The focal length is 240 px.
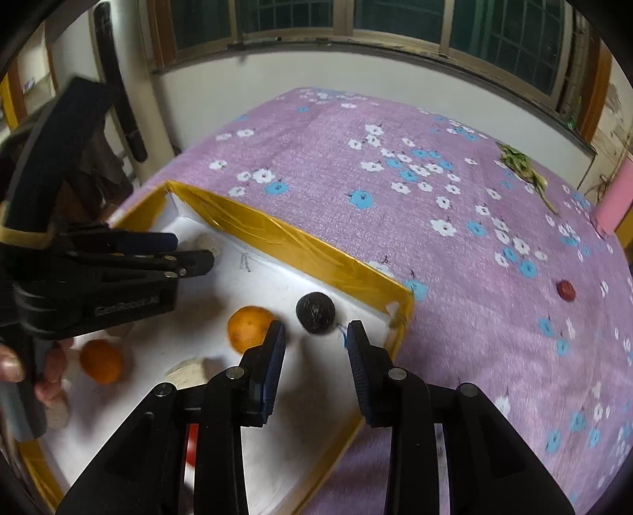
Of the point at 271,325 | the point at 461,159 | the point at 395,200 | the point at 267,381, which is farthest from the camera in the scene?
the point at 461,159

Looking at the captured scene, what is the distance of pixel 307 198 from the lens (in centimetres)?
22.1

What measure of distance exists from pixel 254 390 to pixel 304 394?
0.06 metres

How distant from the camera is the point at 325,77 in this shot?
35.14 inches

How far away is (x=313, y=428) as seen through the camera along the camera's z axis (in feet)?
0.37

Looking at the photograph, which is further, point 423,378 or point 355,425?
point 423,378

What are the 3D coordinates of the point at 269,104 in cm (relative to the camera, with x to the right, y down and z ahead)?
(-8.4, -29.8, 38.0)

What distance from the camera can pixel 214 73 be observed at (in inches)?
39.55

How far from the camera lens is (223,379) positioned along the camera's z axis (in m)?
0.07

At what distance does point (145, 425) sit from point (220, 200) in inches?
6.01

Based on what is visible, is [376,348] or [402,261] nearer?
[376,348]

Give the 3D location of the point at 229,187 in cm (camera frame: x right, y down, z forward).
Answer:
(-9.0, -8.0, 23.6)

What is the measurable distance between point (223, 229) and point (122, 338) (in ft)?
0.40

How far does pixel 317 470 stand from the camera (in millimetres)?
89

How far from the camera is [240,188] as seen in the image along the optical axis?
0.23 m

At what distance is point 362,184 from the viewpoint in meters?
0.23

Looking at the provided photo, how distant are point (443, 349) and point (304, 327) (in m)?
0.09
